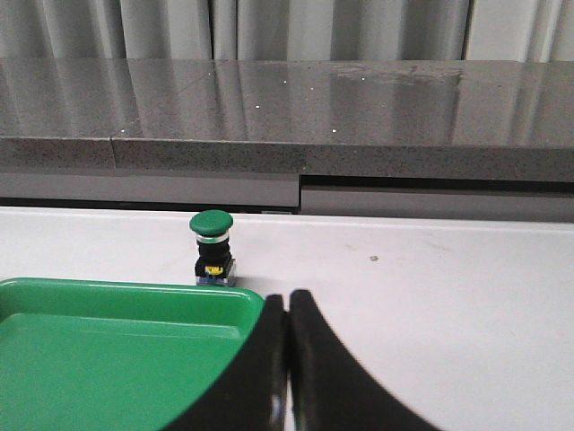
how far in front of the tool tip is the green button, along the approach
Measure in millimeters. Use a full sentence.
The forward distance from the fingertips along the tool axis to the green button is 259 mm.
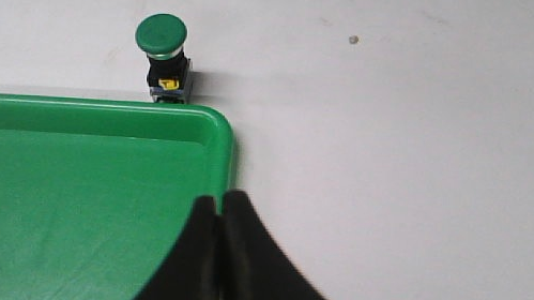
how far in front of the tool tip is the green button, along the approach
Measure in millimeters. Use a full sentence.
The forward distance from the fingertips along the tool axis to the green button is 279 mm.
